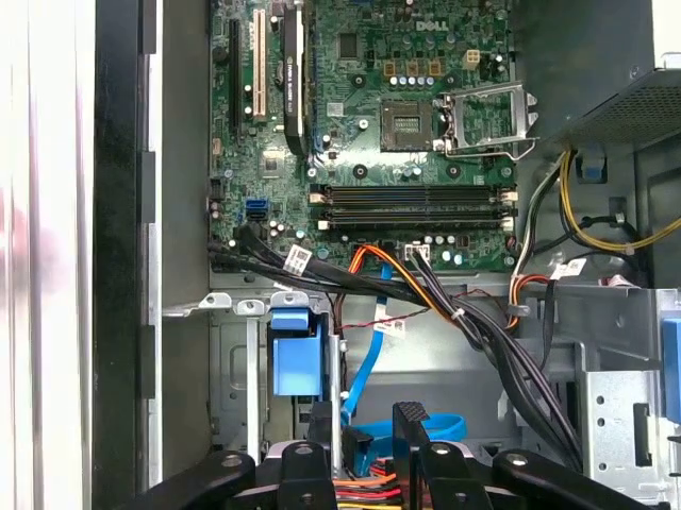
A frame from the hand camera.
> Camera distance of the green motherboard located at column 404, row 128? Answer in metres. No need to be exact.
0.34
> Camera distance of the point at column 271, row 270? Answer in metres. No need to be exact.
0.28
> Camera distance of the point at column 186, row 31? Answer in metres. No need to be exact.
0.26
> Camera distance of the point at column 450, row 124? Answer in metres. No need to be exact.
0.34
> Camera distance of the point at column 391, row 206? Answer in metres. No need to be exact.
0.33
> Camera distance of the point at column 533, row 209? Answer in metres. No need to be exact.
0.34
